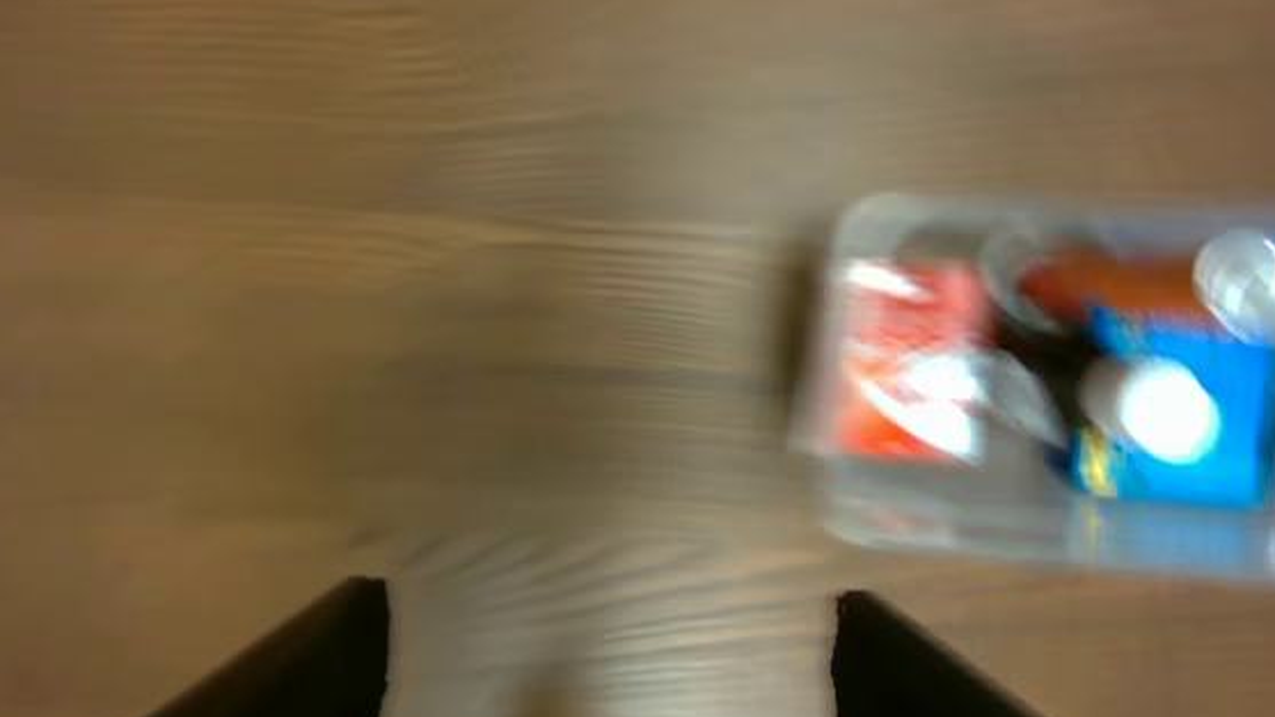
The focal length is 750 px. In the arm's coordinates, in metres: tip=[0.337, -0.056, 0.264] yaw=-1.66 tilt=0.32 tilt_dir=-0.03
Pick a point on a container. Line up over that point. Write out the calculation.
Container: at (999, 509)
Where the gripper would land: (618, 350)
Gap right in the image ≈ 0.192 m
Gap up in the image ≈ -0.079 m
Image right, in the arm's axes = (cos(yaw), sin(yaw)) = (cos(-1.66), sin(-1.66)) = (-0.089, -0.996)
Image up, in the arm's axes = (-sin(yaw), cos(yaw)) = (0.996, -0.089)
Move = gap right × image right + gap up × image up = 0.192 × (-0.089, -0.996) + (-0.079) × (0.996, -0.089) = (-0.096, -0.184) m
Target = tip + move = (0.337, -0.056) + (-0.096, -0.184) = (0.241, -0.240) m
Distance to move = √((-0.096)² + (-0.184)²) = 0.208 m
Lined up before moving (within 0.02 m)? 0.208 ≥ 0.02, so no
